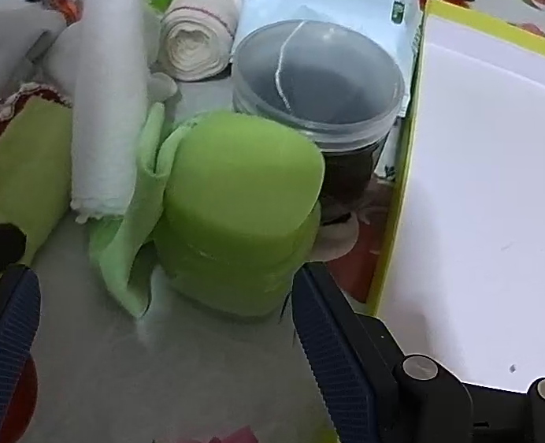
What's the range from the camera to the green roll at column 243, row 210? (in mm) The green roll at column 243, row 210 sits about 141 millimeters away.
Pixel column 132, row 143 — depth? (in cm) Roughly 17.1 centimeters from the viewpoint.
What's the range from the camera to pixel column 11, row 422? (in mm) Approximately 145 millimeters.
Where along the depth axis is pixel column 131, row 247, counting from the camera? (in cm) Estimated at 14.5 centimeters.
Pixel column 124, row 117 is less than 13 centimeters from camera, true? nope
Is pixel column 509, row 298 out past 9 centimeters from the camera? yep
